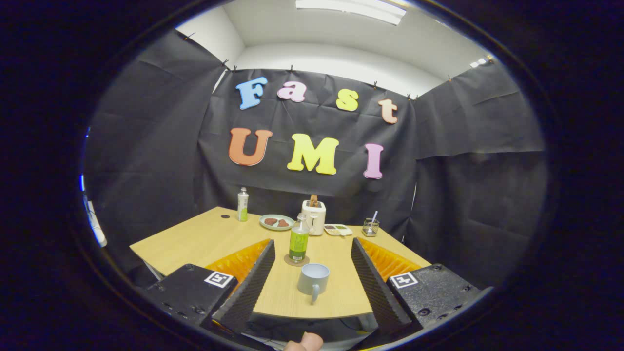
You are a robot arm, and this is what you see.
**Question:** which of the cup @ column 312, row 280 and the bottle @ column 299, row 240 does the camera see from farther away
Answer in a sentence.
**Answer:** I think the bottle.

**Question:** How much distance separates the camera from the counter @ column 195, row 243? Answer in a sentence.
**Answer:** The camera is 39.9 centimeters from the counter @ column 195, row 243.

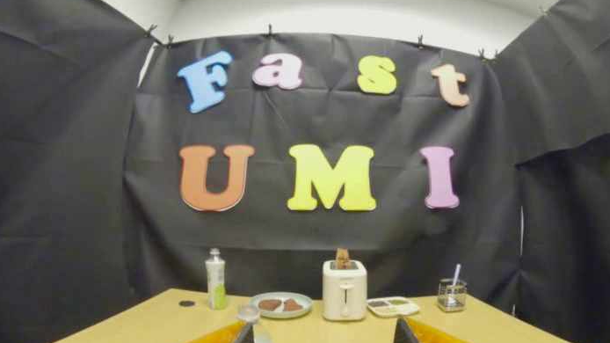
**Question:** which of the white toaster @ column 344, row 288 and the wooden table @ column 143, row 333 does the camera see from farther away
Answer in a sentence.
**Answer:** I think the white toaster.

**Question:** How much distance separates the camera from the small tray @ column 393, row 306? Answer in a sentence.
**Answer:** The camera is 73.3 centimeters from the small tray @ column 393, row 306.

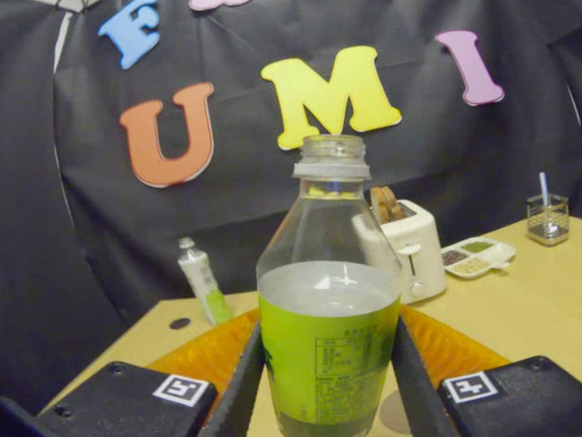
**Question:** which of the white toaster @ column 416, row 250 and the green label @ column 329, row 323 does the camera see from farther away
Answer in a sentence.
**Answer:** I think the white toaster.

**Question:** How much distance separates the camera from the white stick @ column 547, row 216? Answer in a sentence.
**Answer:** The camera is 43.2 centimeters from the white stick @ column 547, row 216.

